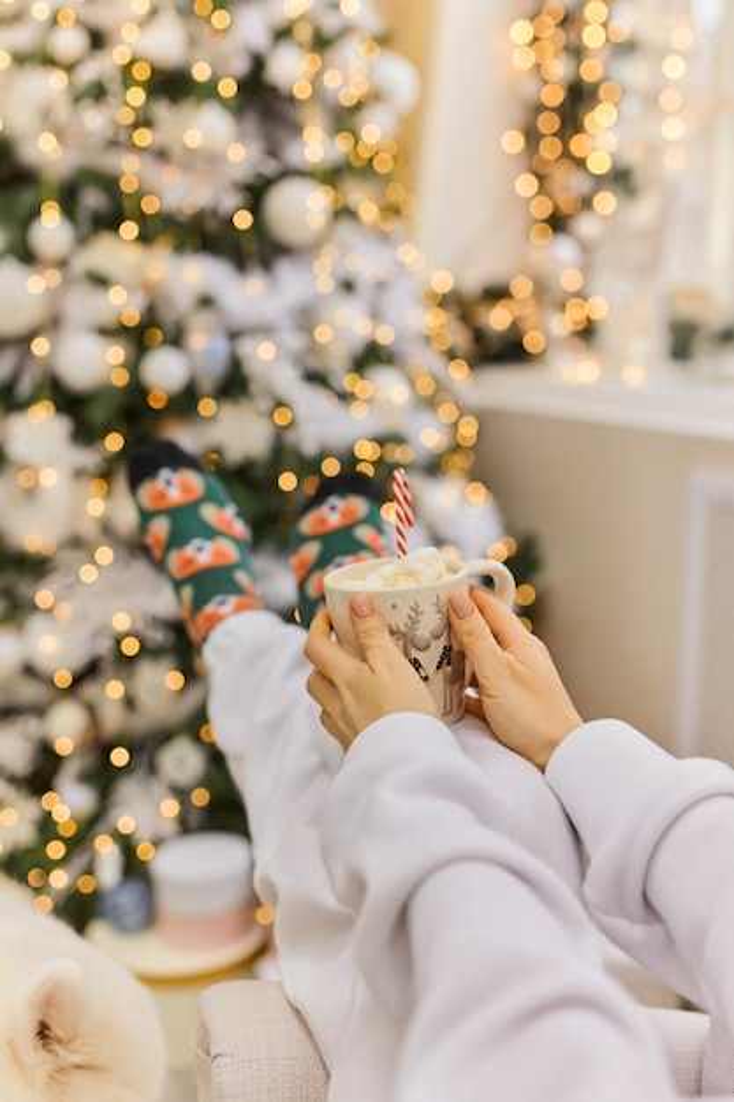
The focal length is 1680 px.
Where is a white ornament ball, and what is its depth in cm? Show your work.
Location: (296, 212)
Edges: (282, 178), (310, 247)
Apparent span = sqrt((310 - 282)^2 + (247 - 178)^2) = 74 px
True span ≈ 10.0 cm
Distance from the camera = focal length * true span / apparent span = 1680 * 10.0 / 74 = 227.0 cm
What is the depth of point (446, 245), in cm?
303.9
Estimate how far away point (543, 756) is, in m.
1.266
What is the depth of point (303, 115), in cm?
232.6
